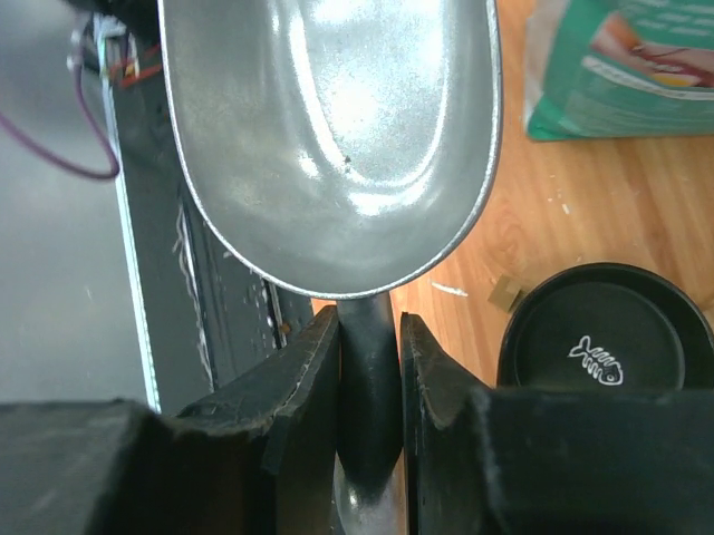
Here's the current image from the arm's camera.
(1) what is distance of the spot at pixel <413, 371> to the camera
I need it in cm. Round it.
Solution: 10 cm or so.
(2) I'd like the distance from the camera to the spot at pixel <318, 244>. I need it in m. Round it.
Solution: Depth: 0.13 m.
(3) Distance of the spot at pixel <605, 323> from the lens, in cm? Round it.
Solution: 31 cm.
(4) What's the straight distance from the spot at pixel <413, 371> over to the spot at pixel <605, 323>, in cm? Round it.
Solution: ~26 cm
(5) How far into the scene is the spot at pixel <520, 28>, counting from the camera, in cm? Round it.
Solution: Somewhere near 37 cm.
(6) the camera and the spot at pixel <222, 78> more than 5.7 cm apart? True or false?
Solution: True.
